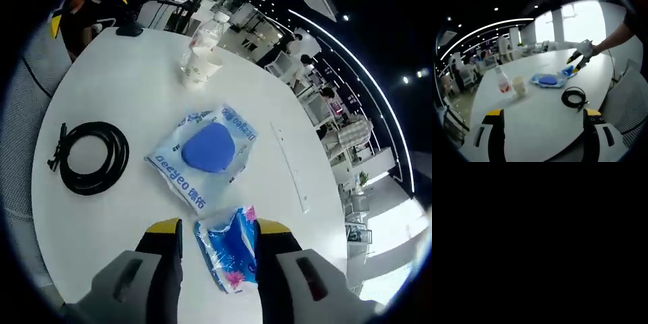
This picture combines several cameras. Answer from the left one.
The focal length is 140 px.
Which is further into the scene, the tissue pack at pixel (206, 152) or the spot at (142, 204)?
The tissue pack at pixel (206, 152).
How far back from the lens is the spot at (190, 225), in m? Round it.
Approximately 0.18 m.
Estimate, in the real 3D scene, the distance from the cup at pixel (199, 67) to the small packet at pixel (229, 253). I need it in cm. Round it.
Approximately 32 cm.
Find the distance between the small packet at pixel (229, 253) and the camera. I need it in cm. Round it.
Approximately 17 cm.
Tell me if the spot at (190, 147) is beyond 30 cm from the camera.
No.
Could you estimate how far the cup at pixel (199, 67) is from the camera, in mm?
Approximately 235 mm.
